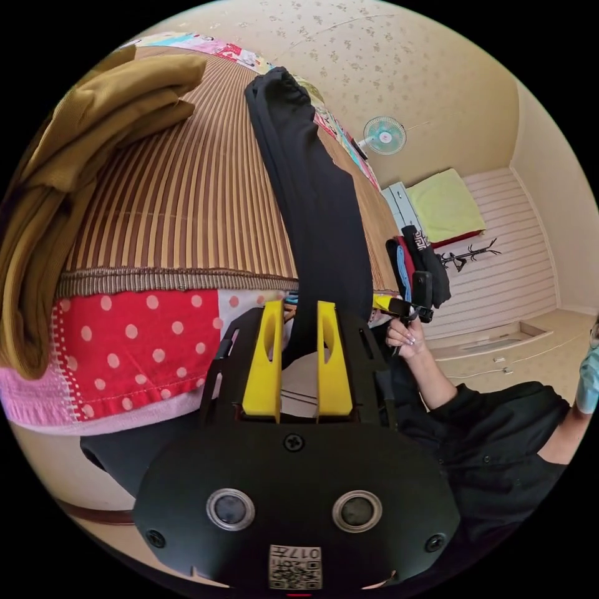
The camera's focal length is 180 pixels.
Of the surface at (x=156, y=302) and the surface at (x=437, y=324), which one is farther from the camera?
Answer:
The surface at (x=437, y=324)
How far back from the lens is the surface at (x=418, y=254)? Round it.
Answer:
70 centimetres
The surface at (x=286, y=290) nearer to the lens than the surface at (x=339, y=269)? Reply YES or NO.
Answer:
YES
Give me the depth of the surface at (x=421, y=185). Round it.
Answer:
191 centimetres
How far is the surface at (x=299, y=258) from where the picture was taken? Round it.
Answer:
22 centimetres
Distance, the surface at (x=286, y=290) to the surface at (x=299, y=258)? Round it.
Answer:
5 centimetres
